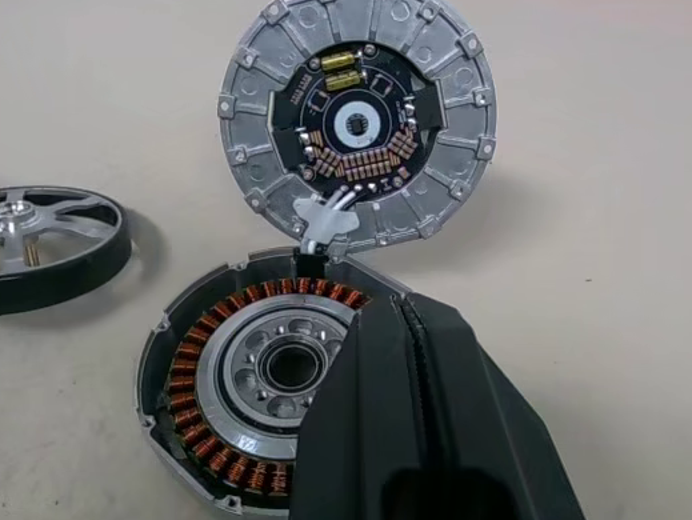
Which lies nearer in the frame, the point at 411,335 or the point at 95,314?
the point at 411,335

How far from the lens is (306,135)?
0.18m

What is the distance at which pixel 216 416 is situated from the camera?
0.15 metres

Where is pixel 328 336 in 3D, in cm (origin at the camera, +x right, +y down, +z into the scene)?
(-0.6, 2.5, 17.2)

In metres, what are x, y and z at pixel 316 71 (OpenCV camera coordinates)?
(-0.010, -0.062, 0.172)

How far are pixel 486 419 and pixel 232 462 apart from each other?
101 millimetres

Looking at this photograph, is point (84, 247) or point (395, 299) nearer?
point (395, 299)

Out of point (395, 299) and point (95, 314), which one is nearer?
point (395, 299)

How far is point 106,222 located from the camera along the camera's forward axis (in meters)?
0.22

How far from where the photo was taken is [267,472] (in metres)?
0.14

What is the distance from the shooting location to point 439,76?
16.9cm

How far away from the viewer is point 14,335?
0.639 feet

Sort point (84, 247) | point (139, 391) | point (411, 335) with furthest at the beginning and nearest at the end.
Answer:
point (84, 247) → point (139, 391) → point (411, 335)

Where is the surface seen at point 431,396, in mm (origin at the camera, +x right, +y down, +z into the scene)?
(11, 18, 68)

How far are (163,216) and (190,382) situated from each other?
0.338 feet

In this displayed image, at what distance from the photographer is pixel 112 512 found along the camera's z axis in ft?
0.51

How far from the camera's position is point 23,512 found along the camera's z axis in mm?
153

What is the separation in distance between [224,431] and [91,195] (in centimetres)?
13.1

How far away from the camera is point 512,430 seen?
6.5 centimetres

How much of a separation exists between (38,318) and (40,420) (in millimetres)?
45

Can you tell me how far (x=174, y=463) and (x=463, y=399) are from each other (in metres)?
0.10

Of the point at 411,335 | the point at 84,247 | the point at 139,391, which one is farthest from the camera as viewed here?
the point at 84,247
